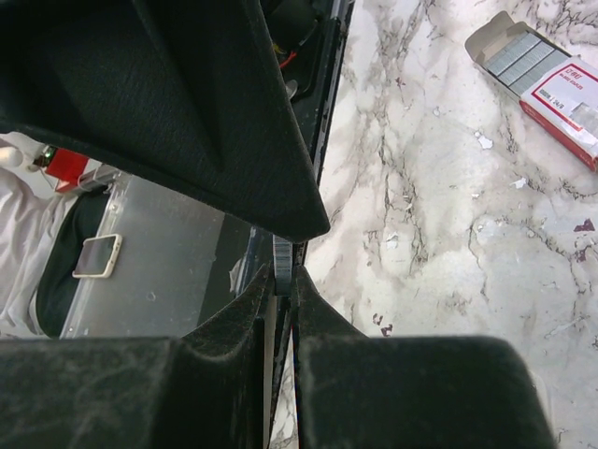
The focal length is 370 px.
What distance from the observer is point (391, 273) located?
276mm

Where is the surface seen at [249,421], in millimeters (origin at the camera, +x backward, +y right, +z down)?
(-78, -11, 42)

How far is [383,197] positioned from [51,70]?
0.25 metres

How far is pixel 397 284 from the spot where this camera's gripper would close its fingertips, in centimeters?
14.4

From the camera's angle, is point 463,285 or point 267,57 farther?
point 463,285

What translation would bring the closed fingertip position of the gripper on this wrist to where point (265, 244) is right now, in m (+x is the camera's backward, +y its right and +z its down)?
(-0.236, -0.032, -0.001)

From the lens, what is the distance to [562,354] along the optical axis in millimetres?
191

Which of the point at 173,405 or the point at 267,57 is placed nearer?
the point at 173,405

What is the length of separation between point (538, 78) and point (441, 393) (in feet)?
0.89

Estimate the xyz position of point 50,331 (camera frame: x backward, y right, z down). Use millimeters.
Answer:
(-799, -554, 230)

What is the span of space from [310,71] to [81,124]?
0.37 m

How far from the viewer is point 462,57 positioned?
0.978 feet

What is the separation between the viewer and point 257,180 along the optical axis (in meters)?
0.10

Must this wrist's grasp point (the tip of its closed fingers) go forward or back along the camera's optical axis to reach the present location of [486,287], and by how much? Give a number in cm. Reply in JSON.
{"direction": "forward", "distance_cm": 7.8}

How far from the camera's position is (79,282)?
0.73m

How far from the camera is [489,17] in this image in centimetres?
29.4

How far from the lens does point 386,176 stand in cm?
31.0

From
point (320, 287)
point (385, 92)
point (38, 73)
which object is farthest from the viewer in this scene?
point (385, 92)

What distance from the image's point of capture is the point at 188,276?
46.4 centimetres

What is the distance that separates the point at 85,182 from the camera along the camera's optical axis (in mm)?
885

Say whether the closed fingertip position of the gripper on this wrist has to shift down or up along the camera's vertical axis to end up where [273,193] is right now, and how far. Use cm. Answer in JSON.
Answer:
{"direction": "up", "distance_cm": 2.9}

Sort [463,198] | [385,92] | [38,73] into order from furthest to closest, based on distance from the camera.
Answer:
[385,92] > [463,198] > [38,73]

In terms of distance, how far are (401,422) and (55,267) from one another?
1047 millimetres

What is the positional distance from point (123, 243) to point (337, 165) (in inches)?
18.52

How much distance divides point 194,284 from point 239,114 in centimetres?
38.1

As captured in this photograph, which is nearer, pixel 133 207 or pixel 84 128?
pixel 84 128

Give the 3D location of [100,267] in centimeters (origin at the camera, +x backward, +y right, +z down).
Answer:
(-65.7, -36.4, 7.4)
